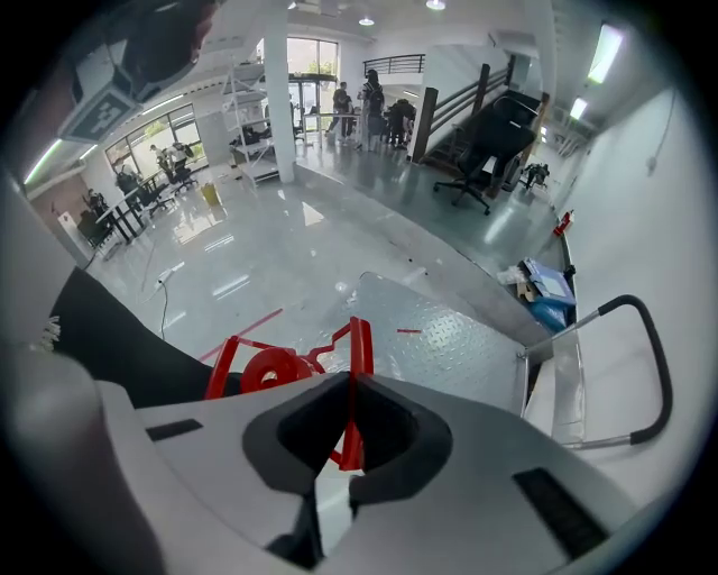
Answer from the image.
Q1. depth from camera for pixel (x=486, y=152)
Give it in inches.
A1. Along the camera's viewing axis, pixel (x=486, y=152) is 38.6 inches out.

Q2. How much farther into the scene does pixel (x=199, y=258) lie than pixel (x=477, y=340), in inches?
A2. The additional distance from the camera to pixel (x=199, y=258), beyond pixel (x=477, y=340), is 20.8 inches.

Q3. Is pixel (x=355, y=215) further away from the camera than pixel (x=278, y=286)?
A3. Yes

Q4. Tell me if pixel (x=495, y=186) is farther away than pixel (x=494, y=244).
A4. Yes

